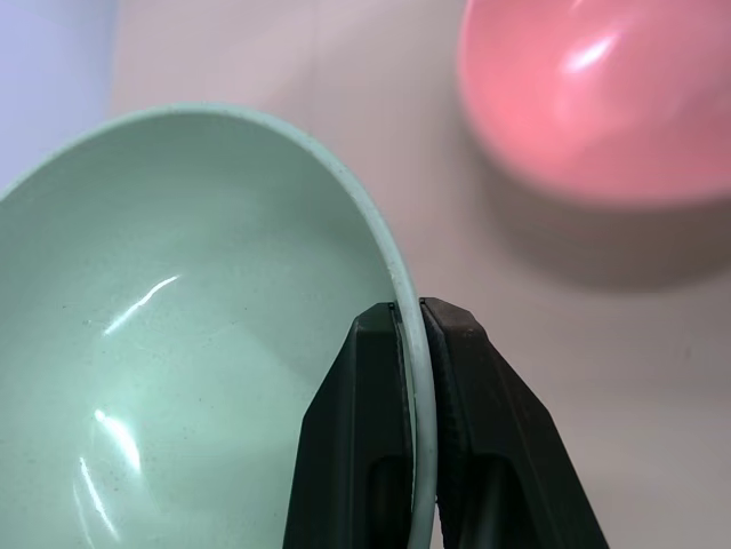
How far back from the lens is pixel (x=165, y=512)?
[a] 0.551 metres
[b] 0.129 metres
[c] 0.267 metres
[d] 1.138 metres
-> [b] 0.129 metres
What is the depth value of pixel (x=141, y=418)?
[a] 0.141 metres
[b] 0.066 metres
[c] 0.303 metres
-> [a] 0.141 metres
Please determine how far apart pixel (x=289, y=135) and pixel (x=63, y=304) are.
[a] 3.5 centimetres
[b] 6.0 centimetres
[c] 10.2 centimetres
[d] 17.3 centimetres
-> [c] 10.2 centimetres
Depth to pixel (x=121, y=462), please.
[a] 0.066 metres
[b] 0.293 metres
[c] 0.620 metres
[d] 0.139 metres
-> [d] 0.139 metres
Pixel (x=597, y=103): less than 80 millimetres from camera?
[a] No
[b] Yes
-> [a] No
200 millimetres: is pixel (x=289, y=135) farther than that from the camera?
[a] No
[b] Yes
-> [a] No
